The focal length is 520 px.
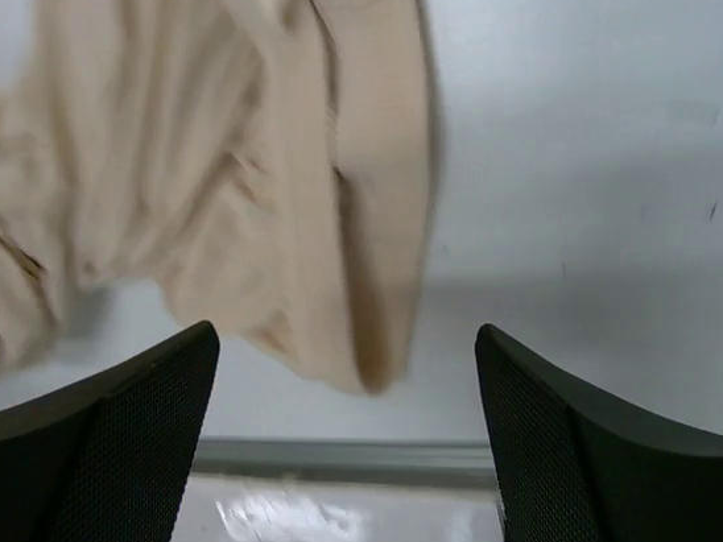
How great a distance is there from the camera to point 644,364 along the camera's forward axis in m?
0.22

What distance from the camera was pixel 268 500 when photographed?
335 mm

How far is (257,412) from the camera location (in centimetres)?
31.0

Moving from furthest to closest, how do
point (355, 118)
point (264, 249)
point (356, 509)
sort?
1. point (356, 509)
2. point (264, 249)
3. point (355, 118)

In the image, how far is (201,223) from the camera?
0.26 metres

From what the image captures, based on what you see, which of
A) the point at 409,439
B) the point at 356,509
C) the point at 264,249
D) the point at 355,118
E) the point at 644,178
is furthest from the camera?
the point at 356,509

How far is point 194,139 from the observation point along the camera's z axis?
24.1 cm

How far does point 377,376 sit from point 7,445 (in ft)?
0.68

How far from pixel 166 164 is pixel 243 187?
1.69 inches

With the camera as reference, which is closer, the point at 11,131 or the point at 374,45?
the point at 374,45

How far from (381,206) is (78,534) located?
169mm

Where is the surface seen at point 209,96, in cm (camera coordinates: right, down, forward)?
(-6.8, -7.8, 23.0)

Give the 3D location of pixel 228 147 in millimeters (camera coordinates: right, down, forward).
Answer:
(-61, -57, 237)

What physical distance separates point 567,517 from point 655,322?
154mm

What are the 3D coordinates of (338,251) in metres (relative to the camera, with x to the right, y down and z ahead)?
(-0.011, -0.009, 0.239)

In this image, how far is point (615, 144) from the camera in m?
0.19

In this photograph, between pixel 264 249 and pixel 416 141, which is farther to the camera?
pixel 264 249

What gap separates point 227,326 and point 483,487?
0.16 metres

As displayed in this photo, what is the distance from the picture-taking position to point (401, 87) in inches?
7.88

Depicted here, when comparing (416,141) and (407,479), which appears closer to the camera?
(416,141)

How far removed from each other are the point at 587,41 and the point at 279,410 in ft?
0.79

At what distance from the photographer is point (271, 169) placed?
234 mm

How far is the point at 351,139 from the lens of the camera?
0.22 meters
